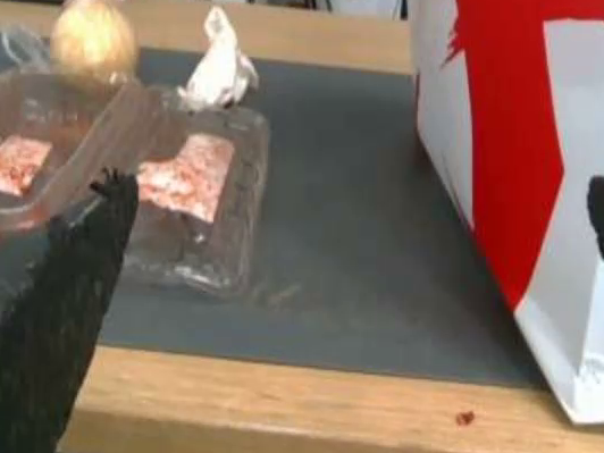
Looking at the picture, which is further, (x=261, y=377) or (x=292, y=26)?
(x=292, y=26)

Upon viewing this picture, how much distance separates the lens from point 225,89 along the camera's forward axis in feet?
1.643

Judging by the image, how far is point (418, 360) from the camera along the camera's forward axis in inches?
11.65

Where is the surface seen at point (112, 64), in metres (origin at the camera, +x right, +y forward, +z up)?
(-0.174, 0.510, 0.113)

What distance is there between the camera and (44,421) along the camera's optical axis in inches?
3.55

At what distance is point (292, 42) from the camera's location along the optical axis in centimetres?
70.1

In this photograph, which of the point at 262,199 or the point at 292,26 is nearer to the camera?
the point at 262,199

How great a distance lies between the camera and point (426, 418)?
27.4cm

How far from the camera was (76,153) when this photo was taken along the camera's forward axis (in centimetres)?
37.4

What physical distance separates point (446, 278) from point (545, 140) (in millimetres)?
115

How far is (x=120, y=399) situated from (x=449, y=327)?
0.579 feet

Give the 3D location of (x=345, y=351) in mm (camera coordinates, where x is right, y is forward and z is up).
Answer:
(23, 296, -49)

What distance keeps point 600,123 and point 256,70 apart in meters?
0.427

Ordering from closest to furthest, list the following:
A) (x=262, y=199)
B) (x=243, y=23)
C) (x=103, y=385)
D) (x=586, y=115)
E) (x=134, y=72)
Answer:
1. (x=586, y=115)
2. (x=103, y=385)
3. (x=262, y=199)
4. (x=134, y=72)
5. (x=243, y=23)

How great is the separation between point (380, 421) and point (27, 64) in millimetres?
456

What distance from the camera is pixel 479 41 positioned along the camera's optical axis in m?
0.276

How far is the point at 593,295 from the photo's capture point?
0.795 ft

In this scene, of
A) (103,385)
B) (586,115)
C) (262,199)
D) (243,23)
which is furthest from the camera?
(243,23)

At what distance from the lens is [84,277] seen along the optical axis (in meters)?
0.102

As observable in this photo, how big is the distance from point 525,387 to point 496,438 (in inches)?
1.25

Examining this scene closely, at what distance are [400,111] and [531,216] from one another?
0.941ft

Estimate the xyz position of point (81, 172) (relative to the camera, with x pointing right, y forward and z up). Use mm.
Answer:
(-139, 353, 26)

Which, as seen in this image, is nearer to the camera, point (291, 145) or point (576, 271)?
point (576, 271)
